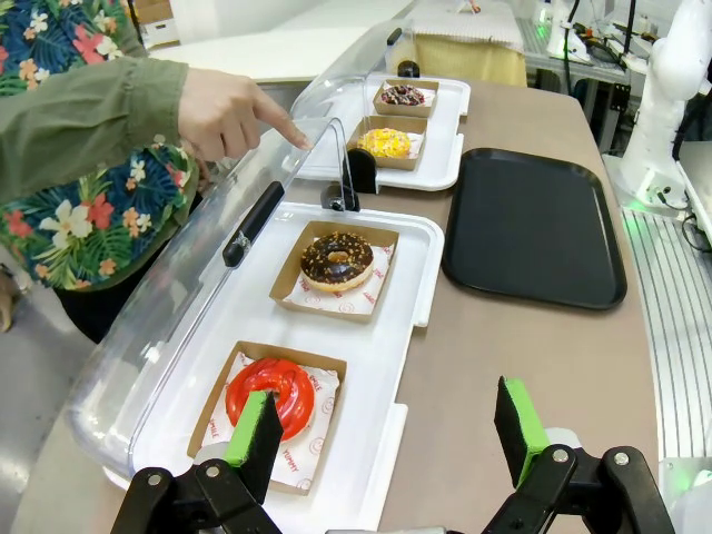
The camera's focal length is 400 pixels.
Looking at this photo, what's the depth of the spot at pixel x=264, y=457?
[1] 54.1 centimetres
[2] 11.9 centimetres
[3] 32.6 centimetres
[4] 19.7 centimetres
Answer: 2
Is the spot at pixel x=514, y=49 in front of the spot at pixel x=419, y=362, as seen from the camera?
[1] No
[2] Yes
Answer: 1
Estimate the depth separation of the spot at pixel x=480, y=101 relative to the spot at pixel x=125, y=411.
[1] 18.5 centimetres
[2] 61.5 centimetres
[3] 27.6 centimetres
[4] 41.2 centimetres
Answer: 2
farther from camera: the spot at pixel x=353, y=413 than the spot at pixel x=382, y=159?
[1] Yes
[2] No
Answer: 2
